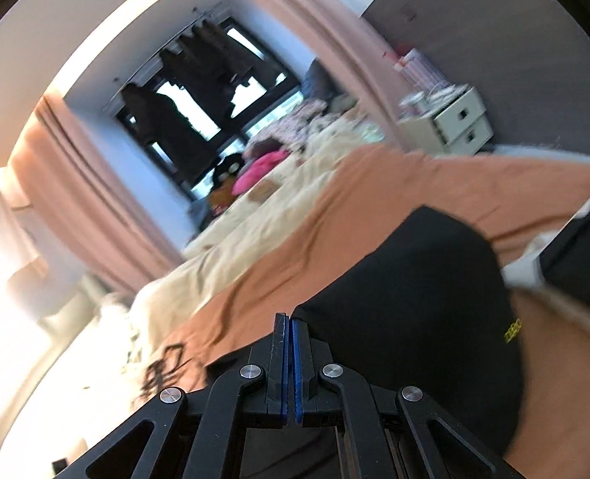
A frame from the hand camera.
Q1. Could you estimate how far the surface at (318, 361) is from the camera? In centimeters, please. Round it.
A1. Depth: 8 centimeters.

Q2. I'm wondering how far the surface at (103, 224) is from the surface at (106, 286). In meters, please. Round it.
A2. Approximately 0.48 meters.

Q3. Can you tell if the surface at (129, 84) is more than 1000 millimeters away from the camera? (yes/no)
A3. yes

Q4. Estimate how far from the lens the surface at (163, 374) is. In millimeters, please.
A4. Roughly 755 millimeters from the viewpoint.

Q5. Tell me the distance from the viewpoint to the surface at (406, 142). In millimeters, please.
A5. Maybe 1417 millimeters.

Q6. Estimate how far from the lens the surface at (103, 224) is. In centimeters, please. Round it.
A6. 141 centimeters or so.

